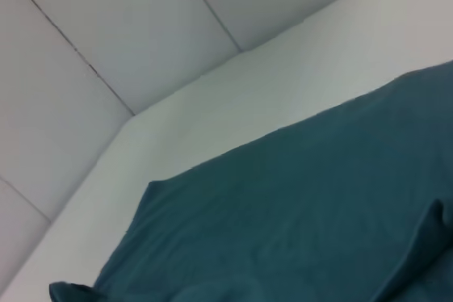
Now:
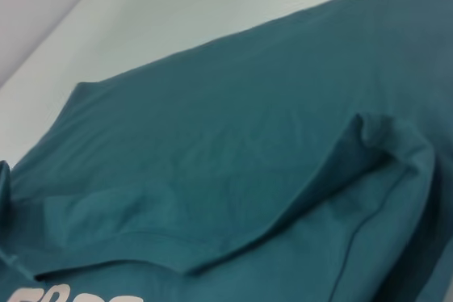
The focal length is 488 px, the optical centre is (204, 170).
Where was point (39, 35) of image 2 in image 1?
[81, 170]
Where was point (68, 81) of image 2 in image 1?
[113, 221]
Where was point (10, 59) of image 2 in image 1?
[55, 198]
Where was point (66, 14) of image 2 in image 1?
[105, 145]
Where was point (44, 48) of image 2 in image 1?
[87, 184]
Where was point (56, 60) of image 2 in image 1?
[99, 197]
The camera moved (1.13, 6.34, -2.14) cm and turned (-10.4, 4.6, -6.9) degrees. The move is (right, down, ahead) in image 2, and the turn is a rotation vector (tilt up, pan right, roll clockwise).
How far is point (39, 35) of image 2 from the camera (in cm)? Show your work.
Match in image 1: (81, 170)
Lens distortion: small
Corrected for the turn = (81, 170) rotated by (10.4, -4.6, 6.9) degrees = (42, 61)
Parallax in y = 61 - 35 = 26 px
Pixels from centre = 61 - 170 = -109 px
Depth = (focal length * move down - pixels from centre * move ahead) / parallax = (488 * 6.34 - (-109) * (-2.14)) / 26 = (3093.92 - 233.26) / 26 = 2860.66 / 26 = 110.0 cm
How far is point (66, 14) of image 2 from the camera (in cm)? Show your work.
Match in image 1: (105, 145)
Lens distortion: small
Corrected for the turn = (105, 145) rotated by (10.4, -4.6, 6.9) degrees = (69, 38)
Parallax in y = 38 - 14 = 24 px
Pixels from centre = 38 - 170 = -132 px
Depth = (focal length * move down - pixels from centre * move ahead) / parallax = (488 * 6.34 - (-132) * (-2.14)) / 24 = (3093.92 - 282.48) / 24 = 2811.44 / 24 = 117.1 cm
